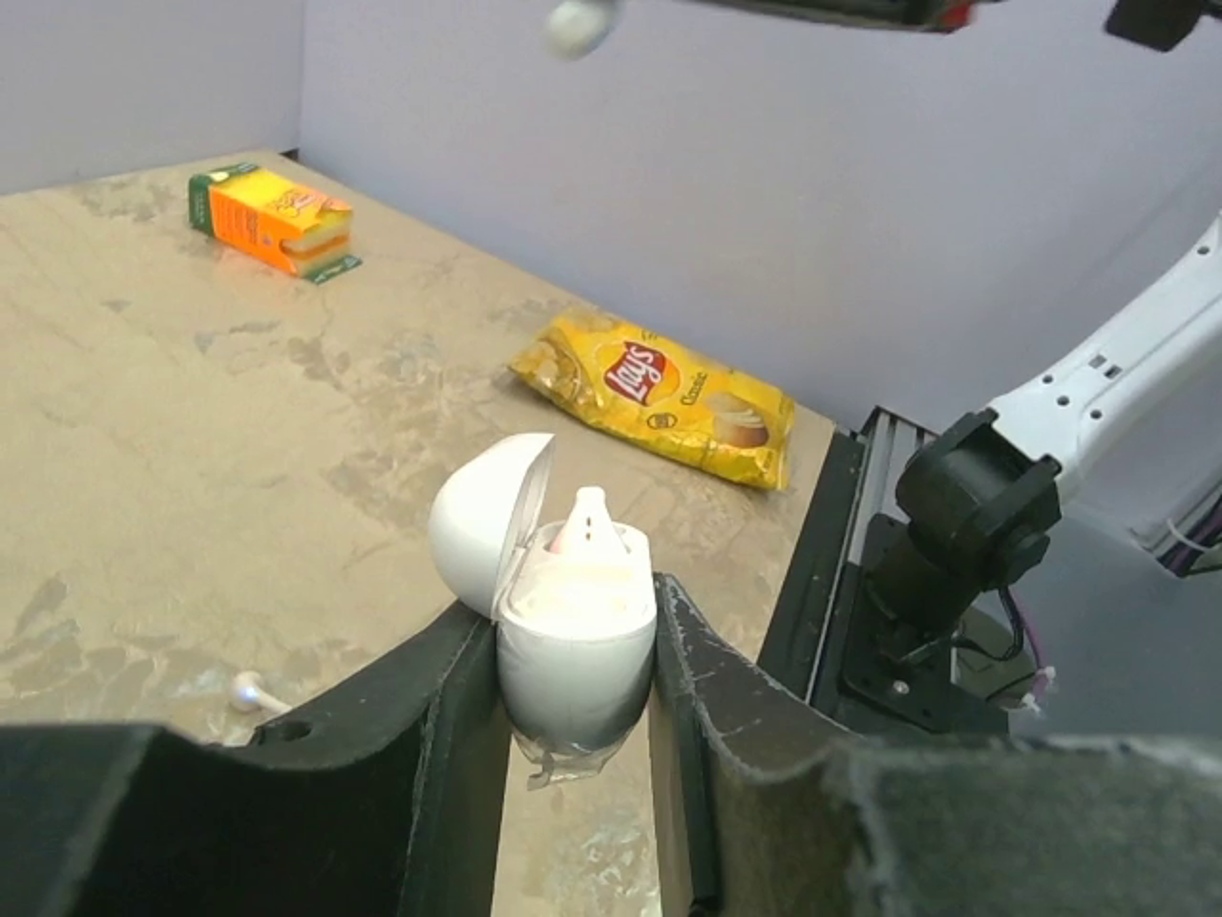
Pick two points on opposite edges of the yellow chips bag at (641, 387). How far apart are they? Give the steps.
True size ≈ 22.4 cm
Edge pixels: (537, 342), (784, 450)
Size in pixels = √((784 - 537)² + (450 - 342)²) = 270 px
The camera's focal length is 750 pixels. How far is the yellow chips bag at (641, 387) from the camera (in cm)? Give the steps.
Distance = focal length · true size / size in pixels = 750 · 22.4 / 270 = 62.2 cm
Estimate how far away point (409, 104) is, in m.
0.803
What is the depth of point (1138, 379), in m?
0.414
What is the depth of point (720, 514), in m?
0.566
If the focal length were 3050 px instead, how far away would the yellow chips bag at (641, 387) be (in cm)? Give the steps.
Distance = focal length · true size / size in pixels = 3050 · 22.4 / 270 = 253.0 cm
